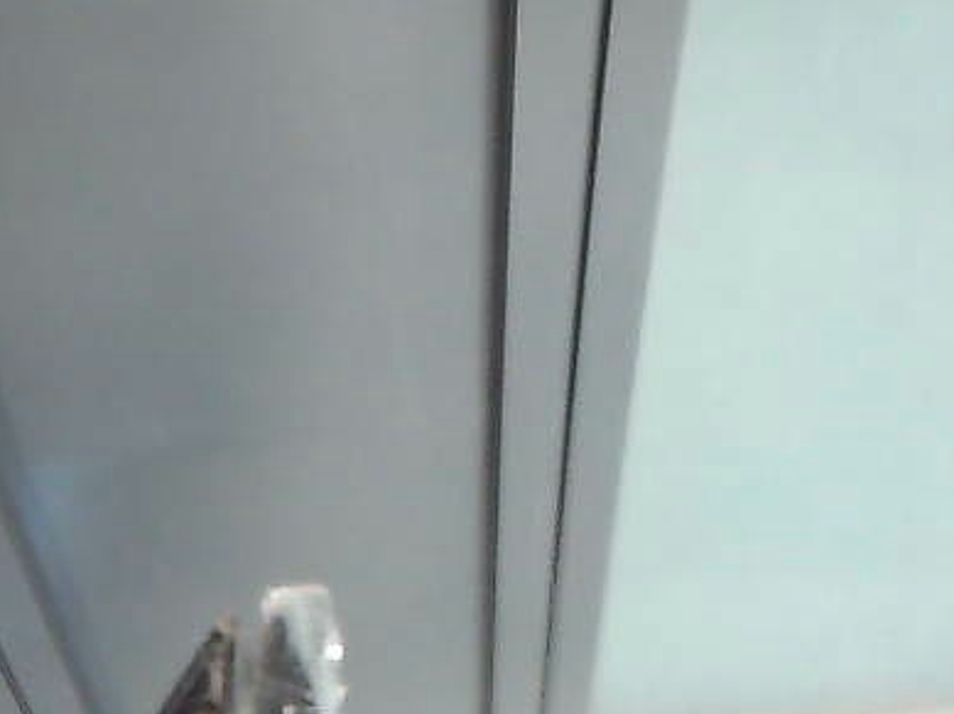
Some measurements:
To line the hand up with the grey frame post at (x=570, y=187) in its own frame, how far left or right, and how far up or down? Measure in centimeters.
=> Right: 7.3 centimeters, down: 10.6 centimeters.
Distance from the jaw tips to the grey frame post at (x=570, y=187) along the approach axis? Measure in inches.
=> ~10.2 inches.
